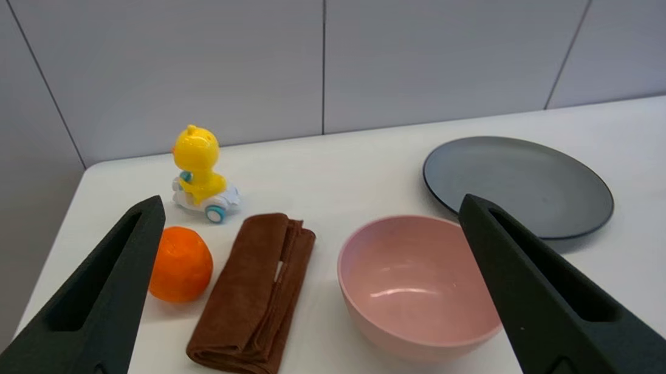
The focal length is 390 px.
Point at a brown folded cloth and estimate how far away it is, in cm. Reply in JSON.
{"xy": [251, 297], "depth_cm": 37.8}
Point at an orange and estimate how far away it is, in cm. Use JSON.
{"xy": [180, 265], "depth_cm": 38.0}
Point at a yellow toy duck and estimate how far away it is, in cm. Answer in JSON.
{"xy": [199, 173], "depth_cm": 48.2}
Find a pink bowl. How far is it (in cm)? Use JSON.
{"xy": [415, 288], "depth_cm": 39.9}
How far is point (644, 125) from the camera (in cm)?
63.4
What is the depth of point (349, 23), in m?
0.556
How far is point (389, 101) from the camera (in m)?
0.646
